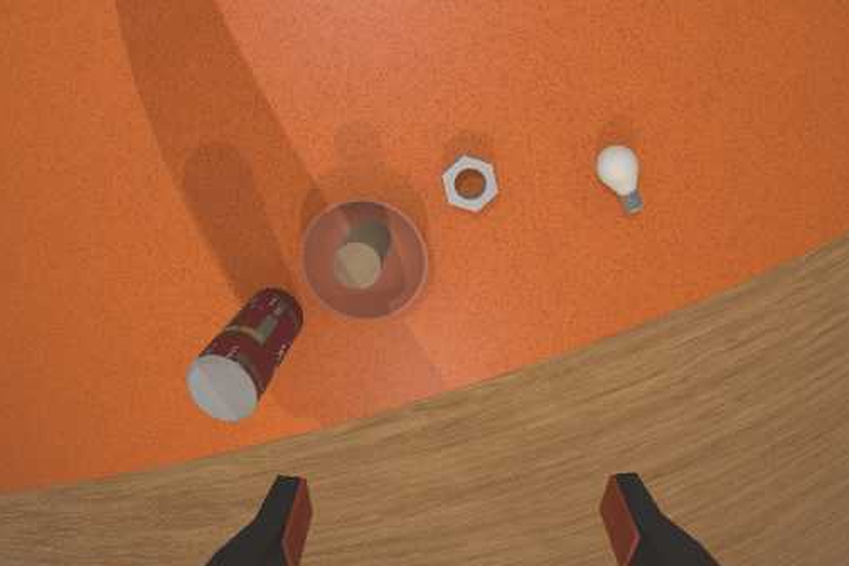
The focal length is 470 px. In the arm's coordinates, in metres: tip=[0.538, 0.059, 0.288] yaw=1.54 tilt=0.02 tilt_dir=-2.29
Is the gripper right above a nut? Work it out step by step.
Nut: at (470, 199)
Where the gripper would land: (446, 251)
Gap right in the image ≈ 0.018 m
Gap up in the image ≈ 0.048 m
Image right, in the arm's axes = (cos(yaw), sin(yaw)) = (cos(1.54), sin(1.54)) = (0.031, 1.000)
Image up, in the arm's axes = (-sin(yaw), cos(yaw)) = (-1.000, 0.031)
Move = gap right × image right + gap up × image up = 0.018 × (0.031, 1.000) + 0.048 × (-1.000, 0.031) = (-0.047, 0.019) m
Target = tip + move = (0.538, 0.059) + (-0.047, 0.019) = (0.491, 0.078) m
Distance to move = √((-0.047)² + 0.019²) = 0.051 m
Lined up (within 0.02 m)? 0.051 ≥ 0.02, so no
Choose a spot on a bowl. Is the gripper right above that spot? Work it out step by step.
Bowl: at (395, 273)
Where the gripper would land: (446, 251)
Gap right in the image ≈ -0.042 m
Gap up in the image ≈ -0.018 m
Image right, in the arm's axes = (cos(yaw), sin(yaw)) = (cos(1.54), sin(1.54)) = (0.031, 1.000)
Image up, in the arm's axes = (-sin(yaw), cos(yaw)) = (-1.000, 0.031)
Move = gap right × image right + gap up × image up = -0.042 × (0.031, 1.000) + (-0.018) × (-1.000, 0.031) = (0.017, -0.043) m
Target = tip + move = (0.538, 0.059) + (0.017, -0.043) = (0.555, 0.016) m
Distance to move = √(0.017² + (-0.043)²) = 0.046 m
Lined up (within 0.02 m)? 0.046 ≥ 0.02, so no
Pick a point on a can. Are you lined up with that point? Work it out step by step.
Can: at (245, 356)
Where the gripper would land: (446, 251)
Gap right in the image ≈ -0.135 m
Gap up in the image ≈ -0.038 m
Image right, in the arm's axes = (cos(yaw), sin(yaw)) = (cos(1.54), sin(1.54)) = (0.031, 1.000)
Image up, in the arm's axes = (-sin(yaw), cos(yaw)) = (-1.000, 0.031)
Move = gap right × image right + gap up × image up = -0.135 × (0.031, 1.000) + (-0.038) × (-1.000, 0.031) = (0.034, -0.136) m
Target = tip + move = (0.538, 0.059) + (0.034, -0.136) = (0.572, -0.077) m
Distance to move = √(0.034² + (-0.136)²) = 0.140 m
Lined up (within 0.02 m)? 0.140 ≥ 0.02, so no
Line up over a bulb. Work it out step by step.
Bulb: at (620, 174)
Where the gripper would land: (446, 251)
Gap right in the image ≈ 0.132 m
Gap up in the image ≈ 0.073 m
Image right, in the arm's axes = (cos(yaw), sin(yaw)) = (cos(1.54), sin(1.54)) = (0.031, 1.000)
Image up, in the arm's axes = (-sin(yaw), cos(yaw)) = (-1.000, 0.031)
Move = gap right × image right + gap up × image up = 0.132 × (0.031, 1.000) + 0.073 × (-1.000, 0.031) = (-0.069, 0.134) m
Target = tip + move = (0.538, 0.059) + (-0.069, 0.134) = (0.469, 0.193) m
Distance to move = √((-0.069)² + 0.134²) = 0.151 m
Lined up already (within 0.02 m)? 0.151 ≥ 0.02, so no
